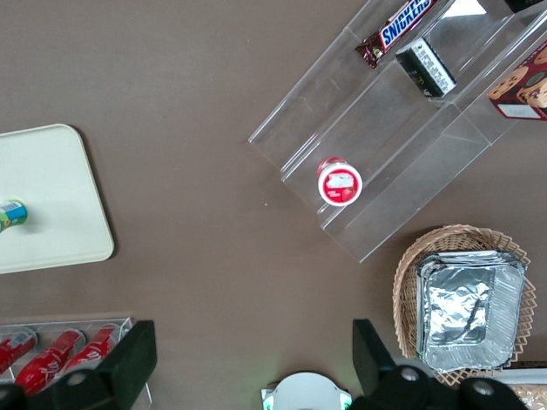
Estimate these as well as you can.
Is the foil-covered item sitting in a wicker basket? Yes, it is sitting in a round wicker basket.
Find the depth of the tray near (55,198). Roughly is fine. about 64 cm
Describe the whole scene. Several containers are spread over a plain brown-grey surface, including a pale tray with a can on it, a clear stepped stand with packaged snacks, and a clear bin of red bottles or cans. A round wicker basket holds a foil-covered item. Dark gripper parts and a white rounded device show along the bottom edge.
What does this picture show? It shows a robot gripper's view of a brown-grey surface holding snacks, drinks, a pale tray, clear plastic holders and a wicker basket.
At what distance from the camera does the point at (14,289) appear? Roughly is fine. about 70 cm
Which is the more faraway one, the point at (307,37) or the point at (55,231)? the point at (55,231)
